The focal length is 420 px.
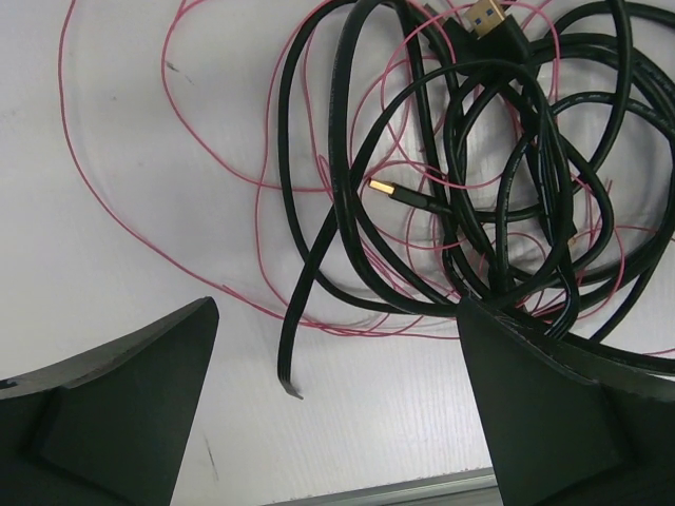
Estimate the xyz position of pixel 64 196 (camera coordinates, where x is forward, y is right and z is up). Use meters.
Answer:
(0.216, -0.145, 0.033)

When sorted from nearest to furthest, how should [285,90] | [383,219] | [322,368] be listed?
[285,90], [383,219], [322,368]

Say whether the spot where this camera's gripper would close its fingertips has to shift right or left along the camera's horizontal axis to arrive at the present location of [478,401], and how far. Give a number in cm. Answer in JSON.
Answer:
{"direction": "right", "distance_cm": 4.5}

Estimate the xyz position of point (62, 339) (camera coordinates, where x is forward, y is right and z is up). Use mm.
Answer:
(239, -162, -47)

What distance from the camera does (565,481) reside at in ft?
0.259

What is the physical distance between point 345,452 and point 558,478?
0.202 meters

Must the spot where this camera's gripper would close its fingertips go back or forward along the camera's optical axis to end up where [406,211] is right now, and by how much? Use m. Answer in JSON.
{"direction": "forward", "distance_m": 0.070}

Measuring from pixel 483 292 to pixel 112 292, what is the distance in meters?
0.203

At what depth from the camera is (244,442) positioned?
0.260 meters

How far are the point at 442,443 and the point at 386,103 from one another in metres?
0.207

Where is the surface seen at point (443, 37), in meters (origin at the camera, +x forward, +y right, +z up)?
(0.183, 0.046, 0.099)

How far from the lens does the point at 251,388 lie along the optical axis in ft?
0.816

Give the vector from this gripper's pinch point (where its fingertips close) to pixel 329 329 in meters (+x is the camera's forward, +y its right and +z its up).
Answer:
(0.088, -0.004, -0.023)

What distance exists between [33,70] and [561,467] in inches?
10.31

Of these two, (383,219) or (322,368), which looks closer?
(383,219)

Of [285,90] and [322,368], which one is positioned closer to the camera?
[285,90]

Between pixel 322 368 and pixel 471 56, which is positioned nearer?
pixel 471 56

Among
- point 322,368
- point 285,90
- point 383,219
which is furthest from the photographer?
point 322,368

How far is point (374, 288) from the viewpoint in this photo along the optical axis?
0.143 m

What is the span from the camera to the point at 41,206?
21.7 cm

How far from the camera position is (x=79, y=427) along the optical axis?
0.072m

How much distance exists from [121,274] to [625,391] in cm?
23.3

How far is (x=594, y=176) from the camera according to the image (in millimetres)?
194

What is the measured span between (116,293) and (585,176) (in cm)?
25.2

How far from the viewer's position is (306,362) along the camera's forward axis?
0.800 ft

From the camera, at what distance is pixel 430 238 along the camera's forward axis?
8.80 inches

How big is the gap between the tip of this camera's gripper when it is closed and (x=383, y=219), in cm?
8.4
